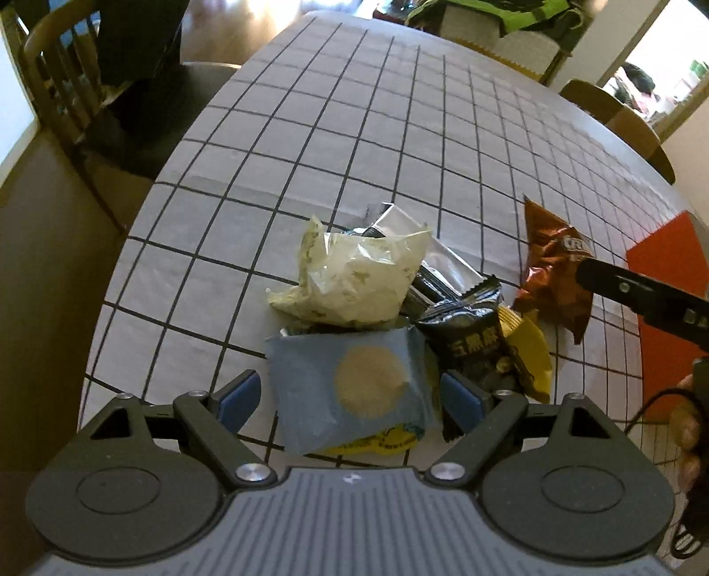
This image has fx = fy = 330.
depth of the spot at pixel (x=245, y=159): 9.0 inches.
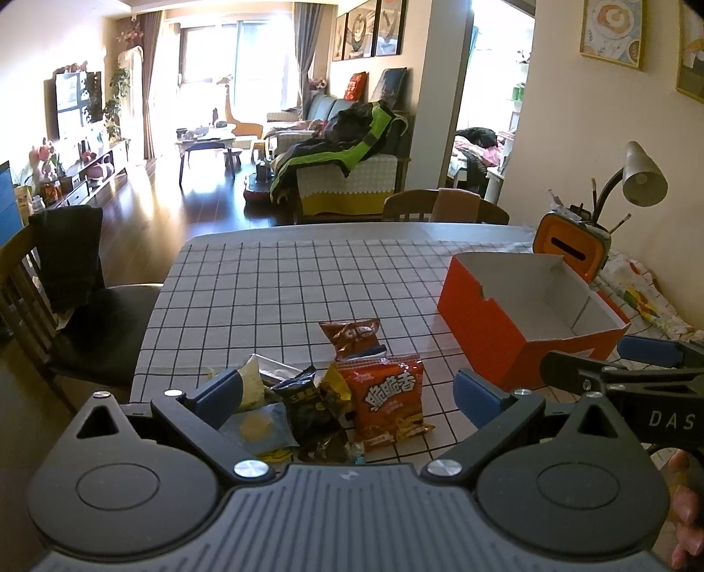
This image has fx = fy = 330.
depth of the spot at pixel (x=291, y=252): 26.4 inches.
